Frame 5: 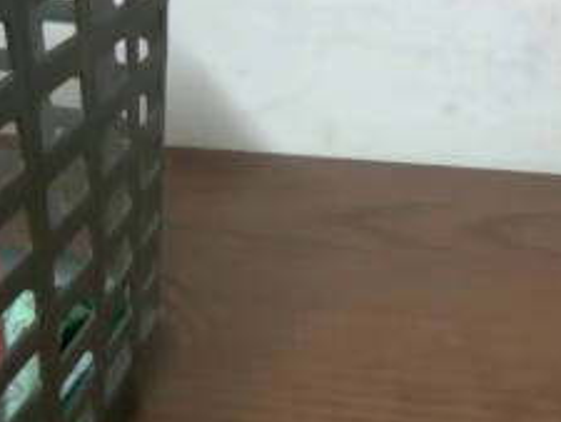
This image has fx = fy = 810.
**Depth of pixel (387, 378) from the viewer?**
About 38.5 cm from the camera.

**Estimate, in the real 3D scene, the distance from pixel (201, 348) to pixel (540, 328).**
About 17.7 cm apart.

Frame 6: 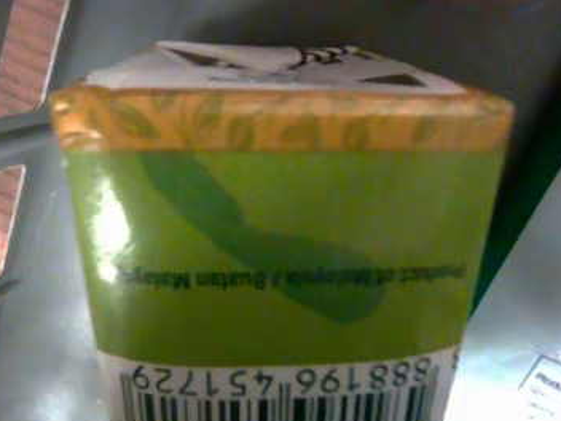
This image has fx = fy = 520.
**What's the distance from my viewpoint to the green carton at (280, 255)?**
Depth: 5.0 cm.

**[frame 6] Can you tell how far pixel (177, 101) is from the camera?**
It's 4.6 cm away.

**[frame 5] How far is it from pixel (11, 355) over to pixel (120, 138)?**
It's about 9.1 cm.

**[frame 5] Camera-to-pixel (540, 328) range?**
Looks like 41.8 cm.

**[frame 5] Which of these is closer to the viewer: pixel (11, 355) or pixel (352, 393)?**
Pixel (11, 355) is closer.

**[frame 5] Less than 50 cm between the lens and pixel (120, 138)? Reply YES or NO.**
YES

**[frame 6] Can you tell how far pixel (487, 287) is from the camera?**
Somewhere near 9.3 cm.

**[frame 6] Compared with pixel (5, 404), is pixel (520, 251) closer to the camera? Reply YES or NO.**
YES

